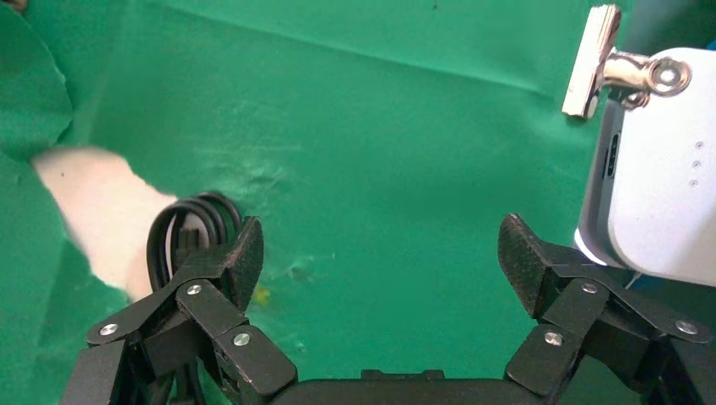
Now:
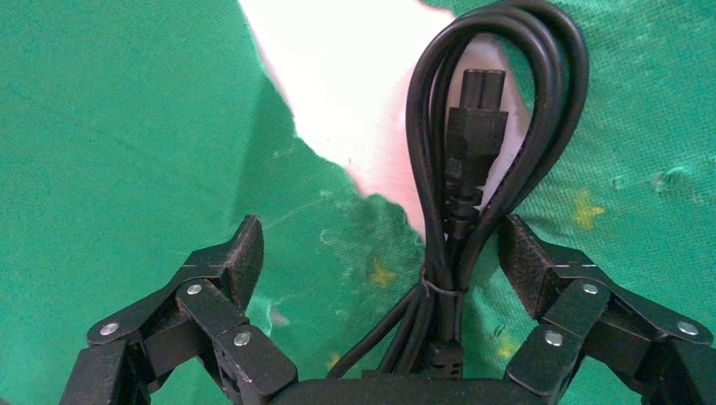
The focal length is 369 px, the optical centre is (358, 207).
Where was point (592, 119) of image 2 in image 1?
hidden
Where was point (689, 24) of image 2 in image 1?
[281, 197]
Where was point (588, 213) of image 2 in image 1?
[263, 294]
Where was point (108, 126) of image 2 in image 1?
out of view
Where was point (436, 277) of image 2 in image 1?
hidden
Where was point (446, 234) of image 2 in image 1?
hidden
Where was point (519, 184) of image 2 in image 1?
hidden
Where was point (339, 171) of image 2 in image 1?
[118, 290]
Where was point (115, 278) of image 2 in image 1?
out of view
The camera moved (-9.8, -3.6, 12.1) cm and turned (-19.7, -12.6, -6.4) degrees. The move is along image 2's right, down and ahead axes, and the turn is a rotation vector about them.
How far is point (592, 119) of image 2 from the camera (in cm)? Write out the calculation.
In image 1: hidden, so can't triangulate
Depth by eye: about 13.1 cm
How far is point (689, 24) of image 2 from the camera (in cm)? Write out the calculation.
In image 1: (281, 197)
Lens distortion: small
Without the rotation = (281, 197) rotated by (19.7, 12.6, 6.4) degrees = (370, 60)
Shift in x = 370 - 689 = -319 px
Pixels from centre = 370 - 358 = 12 px
Depth = (focal length * move right - pixels from centre * move ahead) / shift = (369 * (-9.8) - 12 * 12.1) / (-319) = (-3616.2 - 145.2) / (-319) = -3761.4 / (-319) = 11.8 cm
